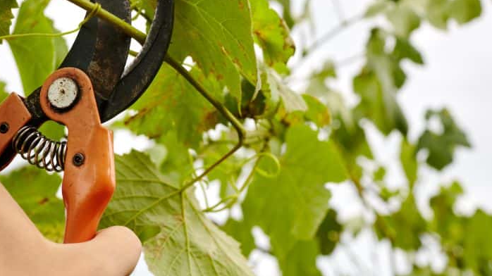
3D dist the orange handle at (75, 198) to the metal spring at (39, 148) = 1.5 inches
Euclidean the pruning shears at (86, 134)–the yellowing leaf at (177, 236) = 5.2 inches
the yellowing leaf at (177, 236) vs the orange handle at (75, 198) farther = The yellowing leaf
